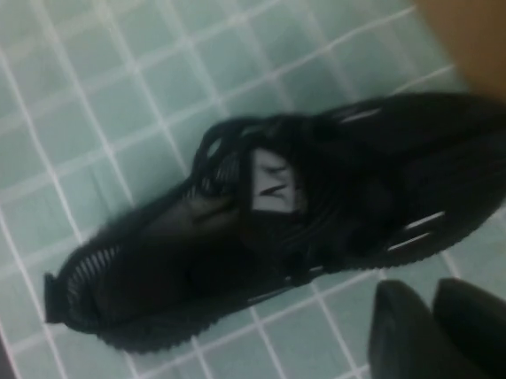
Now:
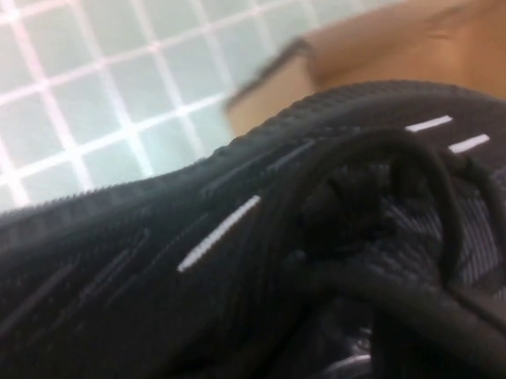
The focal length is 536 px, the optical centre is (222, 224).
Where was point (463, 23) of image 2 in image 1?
out of view
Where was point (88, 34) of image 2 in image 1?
out of view
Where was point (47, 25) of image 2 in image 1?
out of view
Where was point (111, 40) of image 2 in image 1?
out of view
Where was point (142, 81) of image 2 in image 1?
out of view
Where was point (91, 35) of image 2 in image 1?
out of view
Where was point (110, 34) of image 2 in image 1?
out of view
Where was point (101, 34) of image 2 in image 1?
out of view
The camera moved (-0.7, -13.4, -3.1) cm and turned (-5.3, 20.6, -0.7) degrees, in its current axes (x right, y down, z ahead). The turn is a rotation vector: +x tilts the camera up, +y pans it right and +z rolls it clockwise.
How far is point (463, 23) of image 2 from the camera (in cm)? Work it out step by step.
In image 1: out of view, so can't triangulate
Depth ≈ 39.1 cm
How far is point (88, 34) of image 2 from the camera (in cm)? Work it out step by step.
In image 1: out of view, so can't triangulate
Depth ≈ 37.8 cm
